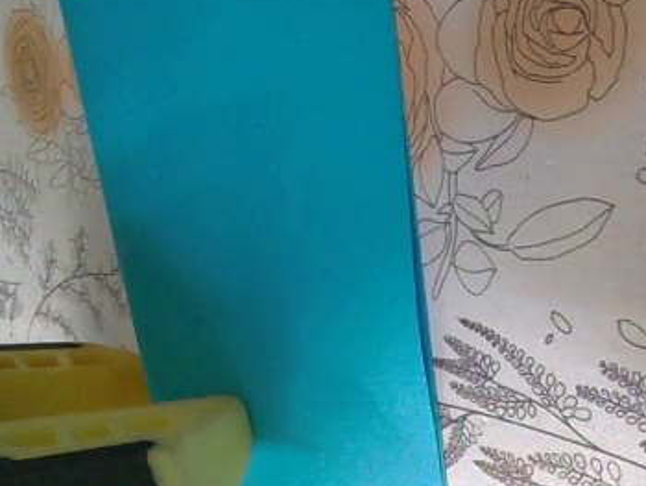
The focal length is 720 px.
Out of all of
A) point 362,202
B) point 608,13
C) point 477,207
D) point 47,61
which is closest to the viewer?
point 608,13

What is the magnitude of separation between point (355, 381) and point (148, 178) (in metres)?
0.073

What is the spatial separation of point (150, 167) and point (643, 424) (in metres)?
0.128

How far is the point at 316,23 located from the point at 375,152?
0.092 ft

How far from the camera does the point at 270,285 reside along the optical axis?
0.552 feet

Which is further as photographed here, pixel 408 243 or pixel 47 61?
pixel 47 61

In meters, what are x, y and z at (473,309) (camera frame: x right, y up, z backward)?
(0.027, -0.012, -0.129)

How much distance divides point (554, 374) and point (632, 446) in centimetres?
1.7

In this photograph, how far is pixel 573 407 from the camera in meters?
0.117

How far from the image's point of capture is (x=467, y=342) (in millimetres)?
131

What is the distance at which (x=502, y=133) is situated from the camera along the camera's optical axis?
11.7cm

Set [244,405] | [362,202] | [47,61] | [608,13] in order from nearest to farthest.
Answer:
1. [608,13]
2. [362,202]
3. [244,405]
4. [47,61]

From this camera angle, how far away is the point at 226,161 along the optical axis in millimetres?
167

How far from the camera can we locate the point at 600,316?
0.110m

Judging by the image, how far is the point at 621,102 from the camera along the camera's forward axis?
101 millimetres

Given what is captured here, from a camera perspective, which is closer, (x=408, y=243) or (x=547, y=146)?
(x=547, y=146)

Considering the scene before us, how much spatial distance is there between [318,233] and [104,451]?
0.061 meters

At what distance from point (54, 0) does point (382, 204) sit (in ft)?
0.450

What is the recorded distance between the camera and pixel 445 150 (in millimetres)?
126

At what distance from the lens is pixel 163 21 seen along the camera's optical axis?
6.63 inches

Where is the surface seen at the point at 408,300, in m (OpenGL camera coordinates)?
(0.017, -0.011, -0.140)

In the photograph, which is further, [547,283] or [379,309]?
[379,309]

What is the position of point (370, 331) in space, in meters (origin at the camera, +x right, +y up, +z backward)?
(0.010, -0.018, -0.150)
